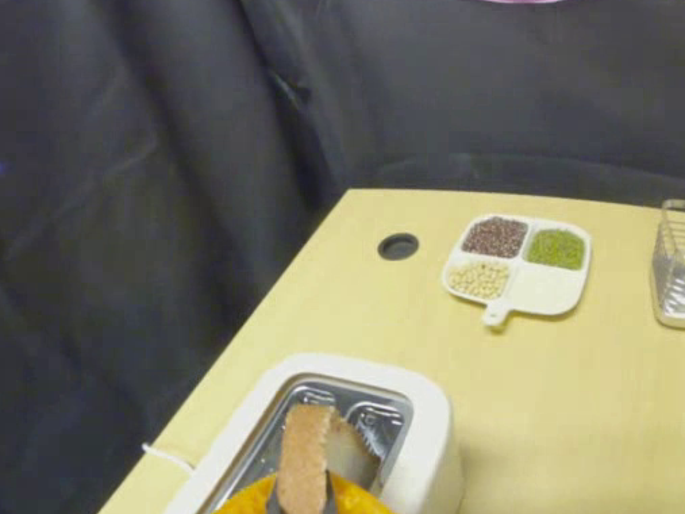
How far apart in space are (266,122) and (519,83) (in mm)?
461

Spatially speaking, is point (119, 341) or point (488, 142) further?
point (488, 142)

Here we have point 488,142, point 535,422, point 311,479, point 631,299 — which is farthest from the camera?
point 488,142

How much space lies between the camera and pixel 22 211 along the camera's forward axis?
0.498 meters

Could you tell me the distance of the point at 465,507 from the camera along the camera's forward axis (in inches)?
11.02

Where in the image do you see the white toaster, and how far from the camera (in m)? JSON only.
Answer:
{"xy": [428, 455], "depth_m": 0.172}

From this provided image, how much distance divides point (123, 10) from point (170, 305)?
0.613m

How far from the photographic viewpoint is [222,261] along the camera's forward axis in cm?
78.8

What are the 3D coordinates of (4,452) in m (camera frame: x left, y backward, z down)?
(0.480, -0.433, 0.303)

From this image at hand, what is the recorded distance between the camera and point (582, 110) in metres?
0.617

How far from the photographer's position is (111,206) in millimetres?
612

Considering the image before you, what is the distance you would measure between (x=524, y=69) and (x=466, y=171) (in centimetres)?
25.7

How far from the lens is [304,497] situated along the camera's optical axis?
0.109 meters

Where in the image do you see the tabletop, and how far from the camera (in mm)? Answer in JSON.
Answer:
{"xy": [623, 417], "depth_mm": 303}

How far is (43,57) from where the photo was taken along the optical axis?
1.626 feet

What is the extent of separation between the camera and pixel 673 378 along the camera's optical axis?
313mm

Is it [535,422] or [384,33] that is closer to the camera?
[535,422]

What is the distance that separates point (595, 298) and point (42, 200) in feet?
2.347

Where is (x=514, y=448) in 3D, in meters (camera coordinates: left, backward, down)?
(-0.146, -0.314, 0.175)
